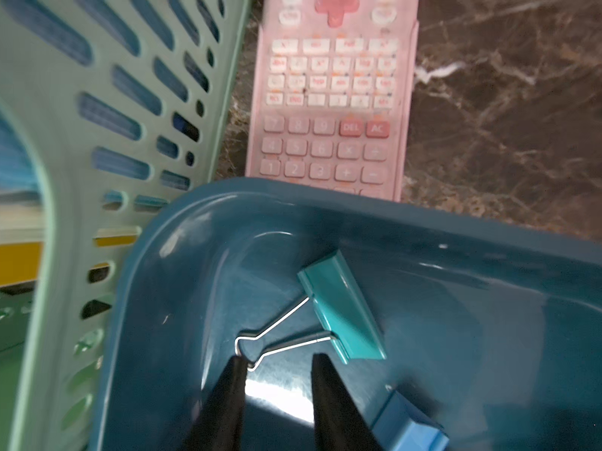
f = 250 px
[INFO] camera-to-storage box @ <190, 218> distance: 9.3cm
[INFO] the teal binder clip @ <342, 309> z-depth: 13.3cm
[INFO] the blue binder clip @ <408, 425> distance from viewpoint: 12.9cm
[INFO] farther object (pixel <206, 25> | pixel <524, 300>): pixel <524, 300>
[INFO] true distance the blue binder clip @ <408, 425> to the storage box @ <190, 218>: 13.7cm
